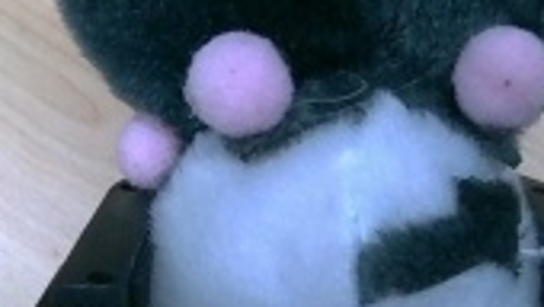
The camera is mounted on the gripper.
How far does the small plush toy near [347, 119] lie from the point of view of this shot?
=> It's roughly 7.5 centimetres from the lens.
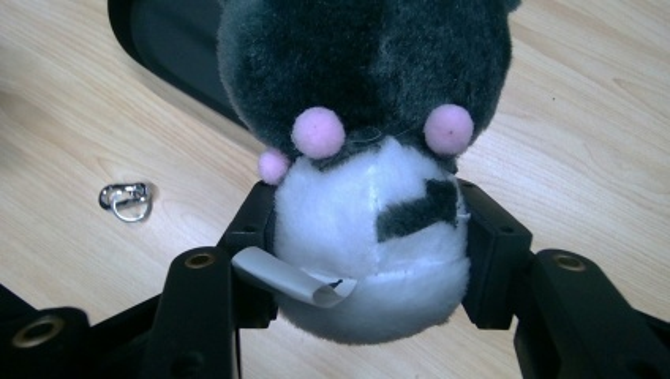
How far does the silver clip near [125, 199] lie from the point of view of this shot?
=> It's roughly 30.0 centimetres from the lens.
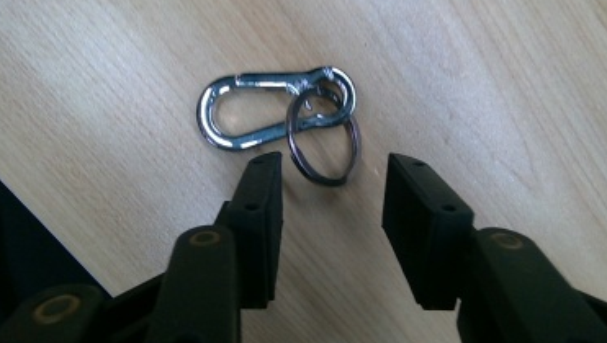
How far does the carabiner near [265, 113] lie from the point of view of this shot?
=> It's roughly 11.3 centimetres from the lens.
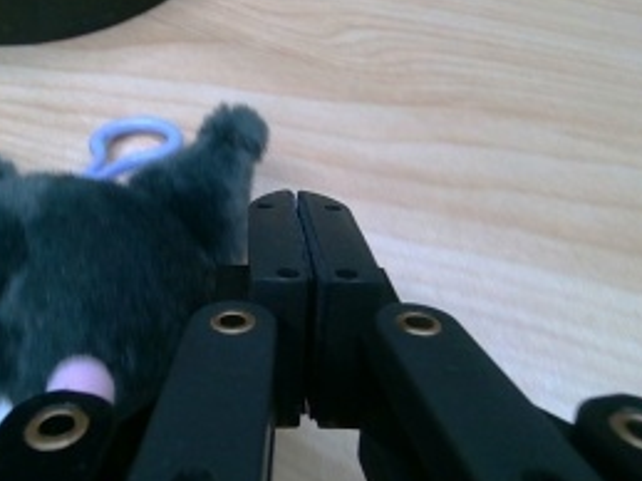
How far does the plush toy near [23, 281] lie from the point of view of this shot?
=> It's roughly 8.6 centimetres from the lens.
